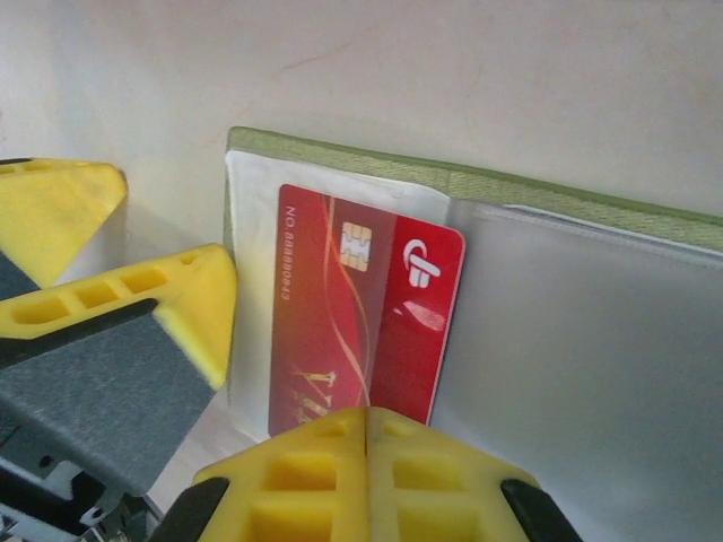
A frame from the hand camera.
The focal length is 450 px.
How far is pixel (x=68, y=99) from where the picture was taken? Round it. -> 22 cm
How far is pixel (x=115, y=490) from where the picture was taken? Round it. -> 12 cm
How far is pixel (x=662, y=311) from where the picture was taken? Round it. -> 8 cm
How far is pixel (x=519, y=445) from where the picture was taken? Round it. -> 11 cm
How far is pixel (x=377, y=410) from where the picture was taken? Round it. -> 9 cm
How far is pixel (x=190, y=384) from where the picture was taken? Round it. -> 12 cm
